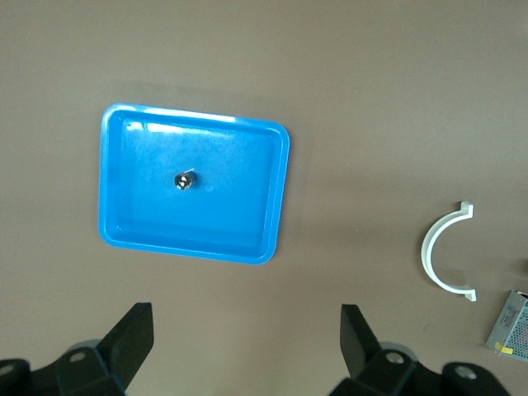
Question: how wide would u say the blue tray seen at (223, 218) is
Answer: 33.4 centimeters

Question: Quick one: depth of the blue tray seen at (223, 218)?
Answer: 61.6 centimeters

Question: For the log: distance between the blue tray seen at (223, 218) and the white curved bracket seen at (464, 214)?
Answer: 45.5 centimeters

